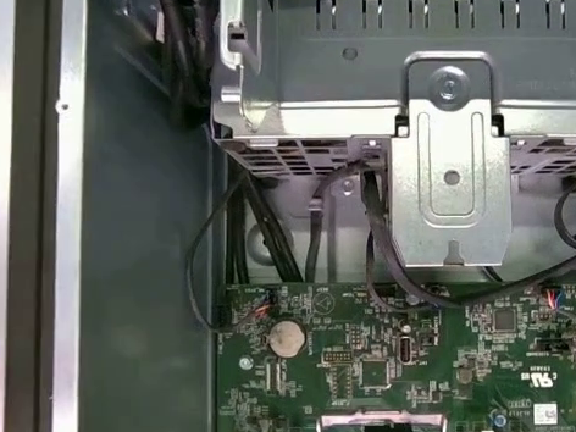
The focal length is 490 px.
A gripper closing on the metal bracket at pixel (450,170) needs an opening of about 4.8 centimeters.
The real-world length of the metal bracket at pixel (450,170) comes to approximately 8.6 centimeters.
